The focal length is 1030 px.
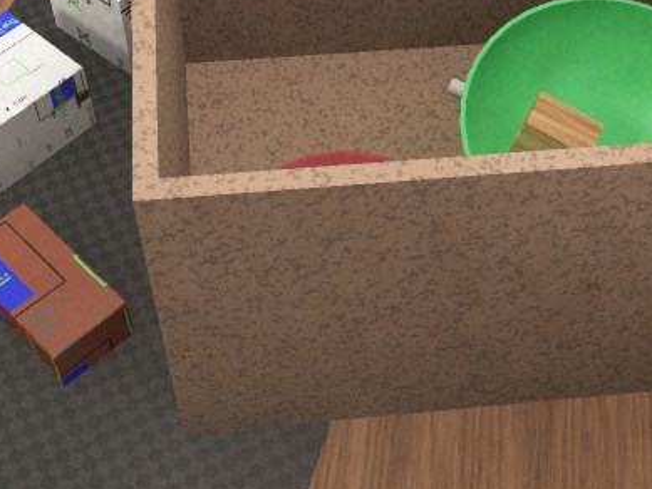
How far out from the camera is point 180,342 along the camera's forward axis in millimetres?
503

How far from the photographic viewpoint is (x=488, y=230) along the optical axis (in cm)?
45.2

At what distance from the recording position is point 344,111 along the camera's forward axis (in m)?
0.727

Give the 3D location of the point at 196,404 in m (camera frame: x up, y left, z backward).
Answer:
(-0.086, 0.070, -0.560)

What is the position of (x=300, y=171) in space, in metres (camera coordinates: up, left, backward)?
(0.029, 0.010, -0.418)

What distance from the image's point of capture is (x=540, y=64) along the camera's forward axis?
69.3cm

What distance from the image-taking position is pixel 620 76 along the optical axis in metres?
0.699

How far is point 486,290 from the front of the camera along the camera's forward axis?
1.622 ft

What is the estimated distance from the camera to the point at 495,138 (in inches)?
26.67

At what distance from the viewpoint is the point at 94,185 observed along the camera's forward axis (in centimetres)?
68.9

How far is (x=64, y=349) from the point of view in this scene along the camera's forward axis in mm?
578
